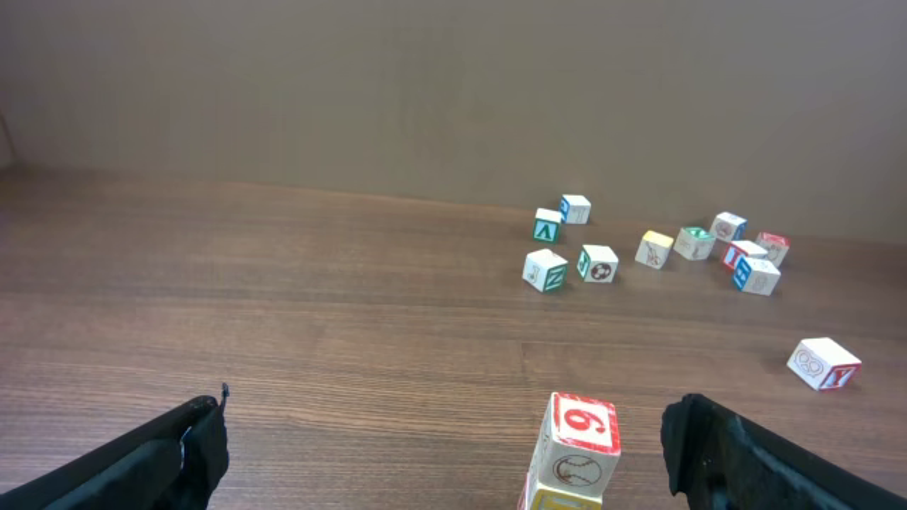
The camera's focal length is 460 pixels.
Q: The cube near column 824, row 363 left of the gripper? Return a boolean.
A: false
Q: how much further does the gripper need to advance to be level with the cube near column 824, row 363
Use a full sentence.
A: The remaining forward travel before the fingers are even with the cube near column 824, row 363 is 0.223 metres.
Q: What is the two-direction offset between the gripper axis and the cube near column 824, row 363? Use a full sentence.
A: To line the gripper up with the cube near column 824, row 363 in its own frame, it should move 0.300 metres right and 0.168 metres down.
